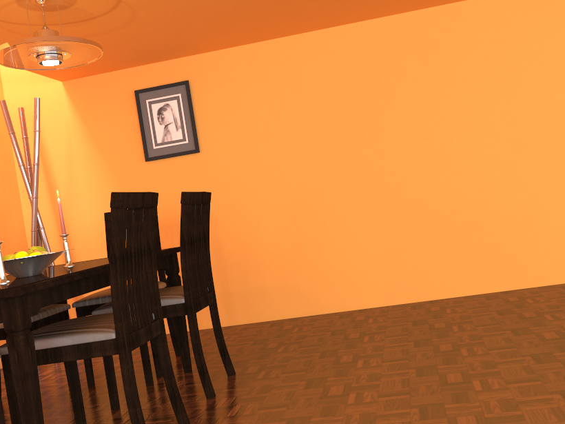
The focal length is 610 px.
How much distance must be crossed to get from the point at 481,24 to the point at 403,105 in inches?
25.2

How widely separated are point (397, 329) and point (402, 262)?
2.33ft

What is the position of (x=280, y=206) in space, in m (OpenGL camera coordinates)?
(-0.01, 0.03, -3.78)

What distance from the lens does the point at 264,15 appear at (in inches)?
129

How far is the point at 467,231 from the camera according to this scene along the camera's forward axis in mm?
3565

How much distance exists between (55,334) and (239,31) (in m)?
2.19

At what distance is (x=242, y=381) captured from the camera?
2.52 metres

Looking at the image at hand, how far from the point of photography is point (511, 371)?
6.83 feet

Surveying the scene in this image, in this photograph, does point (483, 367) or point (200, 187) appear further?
point (200, 187)

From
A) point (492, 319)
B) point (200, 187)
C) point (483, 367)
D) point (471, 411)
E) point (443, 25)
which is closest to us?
point (471, 411)

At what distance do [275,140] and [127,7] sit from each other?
1.24 metres

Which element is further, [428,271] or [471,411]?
[428,271]

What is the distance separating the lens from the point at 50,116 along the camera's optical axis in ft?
13.3

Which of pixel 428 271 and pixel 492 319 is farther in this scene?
pixel 428 271

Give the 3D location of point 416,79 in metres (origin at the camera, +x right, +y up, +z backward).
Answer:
(0.80, 0.78, -3.59)

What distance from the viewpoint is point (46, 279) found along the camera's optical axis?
1.84 m

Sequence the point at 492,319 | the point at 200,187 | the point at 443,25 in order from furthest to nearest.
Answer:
the point at 200,187 → the point at 443,25 → the point at 492,319

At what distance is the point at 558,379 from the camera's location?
192 cm

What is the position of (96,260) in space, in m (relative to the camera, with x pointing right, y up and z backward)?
(-0.84, -0.22, -2.81)

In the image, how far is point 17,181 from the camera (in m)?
4.11

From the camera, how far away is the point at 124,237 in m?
1.87

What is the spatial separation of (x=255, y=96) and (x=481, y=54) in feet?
4.49

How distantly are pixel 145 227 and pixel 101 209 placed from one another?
2.11 metres
